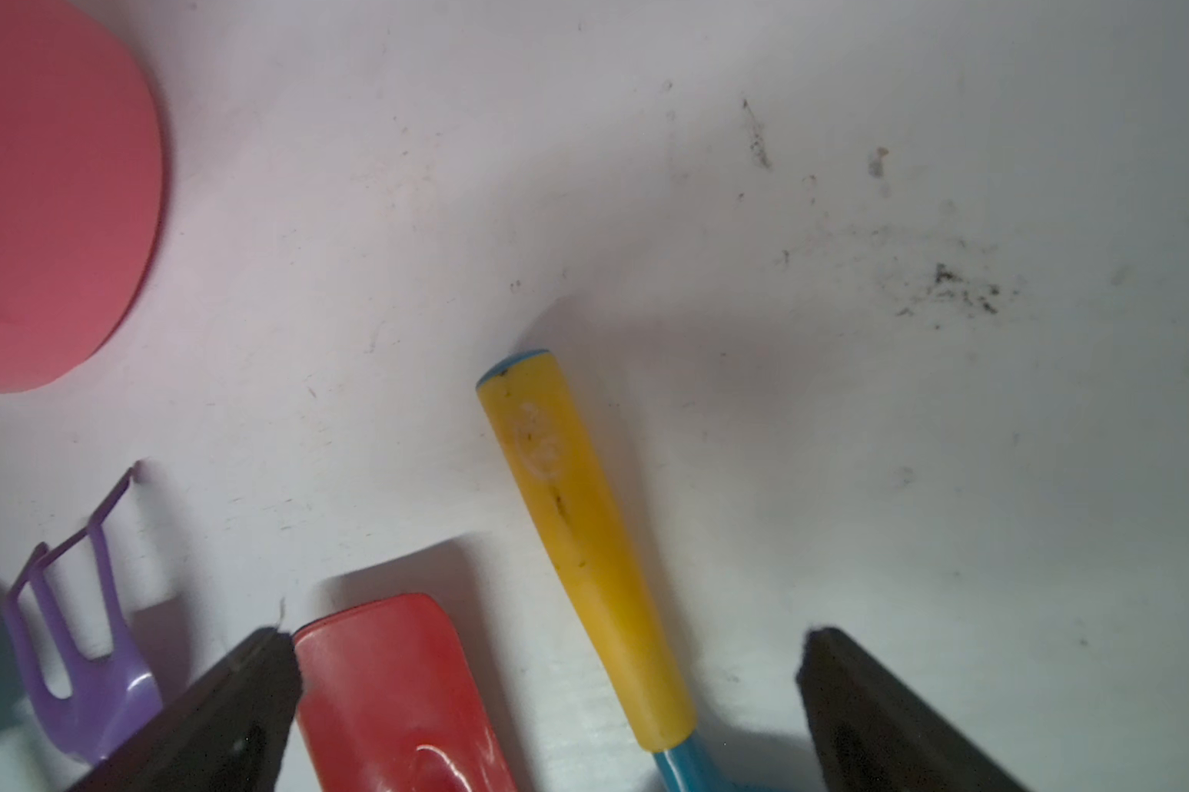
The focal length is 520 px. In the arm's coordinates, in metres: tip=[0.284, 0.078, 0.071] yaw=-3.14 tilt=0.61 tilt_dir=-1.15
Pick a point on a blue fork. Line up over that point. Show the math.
Blue fork: at (576, 541)
Spot straight below the gripper: (597, 579)
Offset right in the image ≈ -0.005 m
Offset up in the image ≈ 0.009 m
Image right, in the arm's axes = (cos(yaw), sin(yaw)) = (cos(-3.14), sin(-3.14)) = (-1.000, -0.002)
Image up, in the arm's axes = (-sin(yaw), cos(yaw)) = (0.002, -1.000)
Move = offset right × image right + offset up × image up = -0.005 × (-1.000, -0.002) + 0.009 × (0.002, -1.000) = (0.005, -0.009) m
New position = tip + move = (0.284, 0.078) + (0.005, -0.009) = (0.289, 0.069) m
Length of the move = √(0.005² + (-0.009)²) = 0.010 m
Lined up before moving (within 0.02 m)? 0.010 < 0.02, so yes
